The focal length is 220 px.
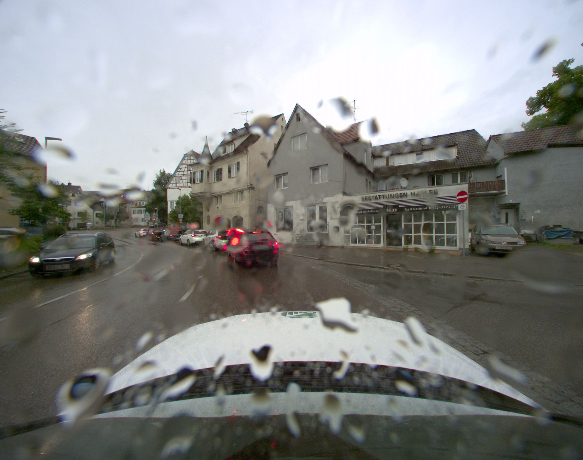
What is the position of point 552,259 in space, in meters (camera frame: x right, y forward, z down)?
(11.69, 9.92, 1.38)

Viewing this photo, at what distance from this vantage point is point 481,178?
19.7 m

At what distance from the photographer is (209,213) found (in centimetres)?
2717

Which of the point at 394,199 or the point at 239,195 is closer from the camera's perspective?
the point at 394,199

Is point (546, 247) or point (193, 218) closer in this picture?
point (546, 247)

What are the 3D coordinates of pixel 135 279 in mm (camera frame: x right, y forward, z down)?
(-5120, 6955, 1605)

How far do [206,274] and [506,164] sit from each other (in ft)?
79.0

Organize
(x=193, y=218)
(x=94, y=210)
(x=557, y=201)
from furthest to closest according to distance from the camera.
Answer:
1. (x=94, y=210)
2. (x=193, y=218)
3. (x=557, y=201)

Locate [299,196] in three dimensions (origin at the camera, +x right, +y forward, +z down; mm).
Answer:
(370, 18132, -2678)

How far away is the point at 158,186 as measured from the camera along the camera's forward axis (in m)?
69.3

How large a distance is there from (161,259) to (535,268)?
16445 mm

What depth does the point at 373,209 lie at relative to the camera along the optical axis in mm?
14163

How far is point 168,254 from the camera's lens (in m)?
13.5

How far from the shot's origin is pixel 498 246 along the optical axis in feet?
35.9

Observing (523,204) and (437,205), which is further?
(523,204)

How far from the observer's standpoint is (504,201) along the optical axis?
18314mm

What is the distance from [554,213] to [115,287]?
2716 centimetres

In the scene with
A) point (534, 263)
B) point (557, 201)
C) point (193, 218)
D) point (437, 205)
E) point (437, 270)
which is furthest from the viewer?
point (193, 218)

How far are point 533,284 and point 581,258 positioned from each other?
24.3 ft

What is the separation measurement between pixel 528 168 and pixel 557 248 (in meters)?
7.83

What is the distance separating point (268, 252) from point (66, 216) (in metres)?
13.8

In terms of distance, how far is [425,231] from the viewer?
13.0 metres

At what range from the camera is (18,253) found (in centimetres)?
949
